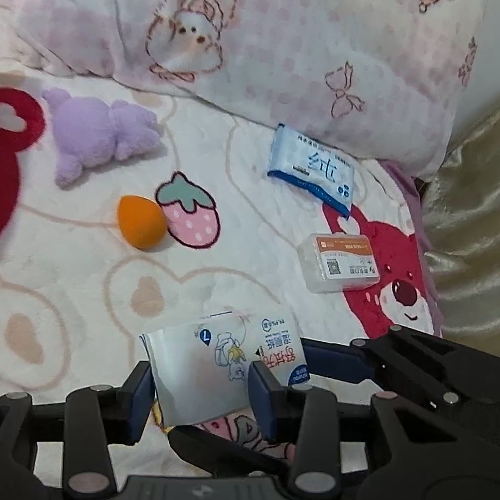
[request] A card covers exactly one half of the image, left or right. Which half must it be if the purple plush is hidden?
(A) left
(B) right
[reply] (A) left
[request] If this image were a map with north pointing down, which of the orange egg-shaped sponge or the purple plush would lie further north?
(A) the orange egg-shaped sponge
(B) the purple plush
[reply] (A) the orange egg-shaped sponge
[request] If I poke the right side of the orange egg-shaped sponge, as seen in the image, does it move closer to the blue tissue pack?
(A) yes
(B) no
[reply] (B) no
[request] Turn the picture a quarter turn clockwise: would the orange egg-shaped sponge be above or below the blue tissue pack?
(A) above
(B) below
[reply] (A) above
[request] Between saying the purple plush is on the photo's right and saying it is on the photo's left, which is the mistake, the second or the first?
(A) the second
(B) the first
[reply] (B) the first
